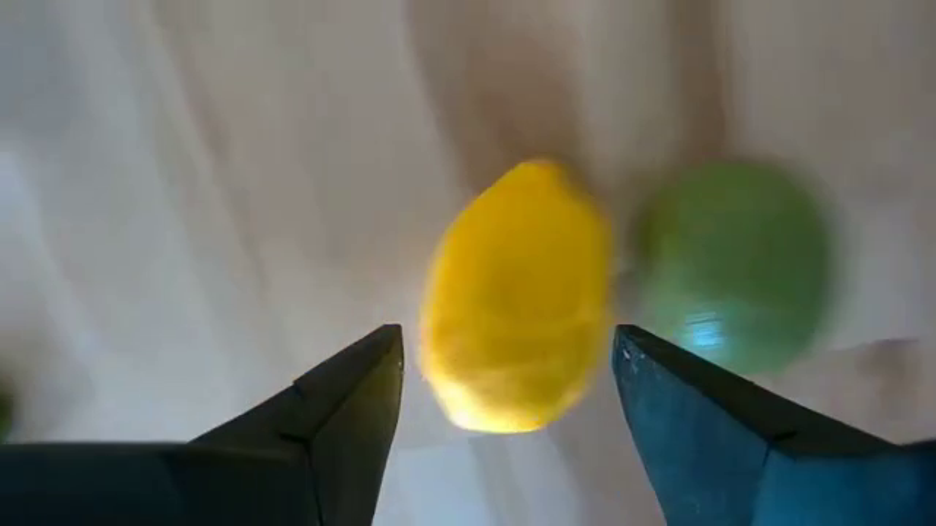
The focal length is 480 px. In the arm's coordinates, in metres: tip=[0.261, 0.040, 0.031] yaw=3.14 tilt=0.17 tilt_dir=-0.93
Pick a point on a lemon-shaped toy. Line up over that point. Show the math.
Lemon-shaped toy: pixel (518, 297)
Where the gripper would land: (514, 349)
Offset right in the image ~ 0.001 m
Offset up in the image ~ 0.012 m
Image right, in the arm's axes = (cos(yaw), sin(yaw)) = (cos(3.14), sin(3.14)) = (-1.000, 0.002)
Image up, in the arm's axes = (-sin(yaw), cos(yaw)) = (-0.002, -1.000)
Move = offset right * image right + offset up * image up = 0.001 * (-1.000, 0.002) + 0.012 * (-0.002, -1.000) = (-0.001, -0.012) m
Target = tip + move = (0.261, 0.040) + (-0.001, -0.012) = (0.260, 0.028) m
Length of the move = sqrt((-0.001)**2 + (-0.012)**2) = 0.012 m
Lined up before moving (within 0.02 m)? 0.012 < 0.02, so yes
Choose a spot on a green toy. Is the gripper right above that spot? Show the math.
Green toy: pixel (734, 263)
Where the gripper would land: (514, 349)
Offset right in the image ~ 0.048 m
Offset up in the image ~ 0.020 m
Image right, in the arm's axes = (cos(yaw), sin(yaw)) = (cos(3.14), sin(3.14)) = (-1.000, 0.002)
Image up, in the arm's axes = (-sin(yaw), cos(yaw)) = (-0.002, -1.000)
Move = offset right * image right + offset up * image up = 0.048 * (-1.000, 0.002) + 0.020 * (-0.002, -1.000) = (-0.048, -0.020) m
Target = tip + move = (0.261, 0.040) + (-0.048, -0.020) = (0.213, 0.020) m
Length of the move = sqrt((-0.048)**2 + (-0.020)**2) = 0.052 m
Lined up (within 0.02 m)? 0.052 >= 0.02, so no
